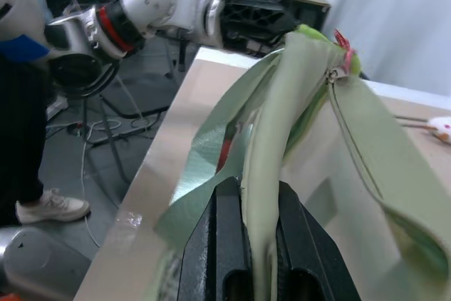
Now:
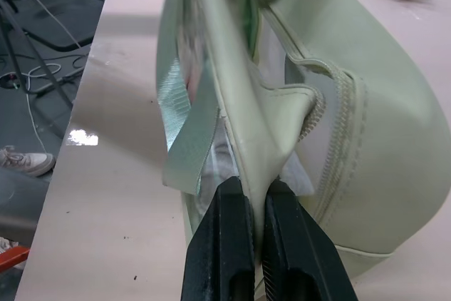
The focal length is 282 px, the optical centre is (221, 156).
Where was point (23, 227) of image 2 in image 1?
[44, 295]
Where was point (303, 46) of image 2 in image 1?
hidden
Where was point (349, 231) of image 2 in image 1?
out of view
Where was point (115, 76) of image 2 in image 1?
[163, 185]
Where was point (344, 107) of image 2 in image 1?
out of view
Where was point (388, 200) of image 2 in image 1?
out of view
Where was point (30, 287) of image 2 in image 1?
out of view
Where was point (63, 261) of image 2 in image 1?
out of view
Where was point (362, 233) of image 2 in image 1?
out of view
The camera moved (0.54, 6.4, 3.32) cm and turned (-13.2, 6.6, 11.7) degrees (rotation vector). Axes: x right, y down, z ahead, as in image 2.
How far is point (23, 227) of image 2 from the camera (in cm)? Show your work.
In image 1: (44, 295)
Lens distortion: small
Corrected for the turn = (44, 295) rotated by (13.2, -6.6, -11.7) degrees = (41, 263)
Disparity in y = 263 - 227 = 36 px
Pixels from centre = 263 - 156 = 107 px
Depth = (focal length * move down - pixels from centre * move ahead) / disparity = (282 * 6.4 - 107 * 3.32) / 36 = (1804.8 - 355.24) / 36 = 1449.56 / 36 = 40.3 cm
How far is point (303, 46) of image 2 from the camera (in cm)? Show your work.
In image 1: hidden, so can't triangulate
Depth by eye ≈ 12.2 cm
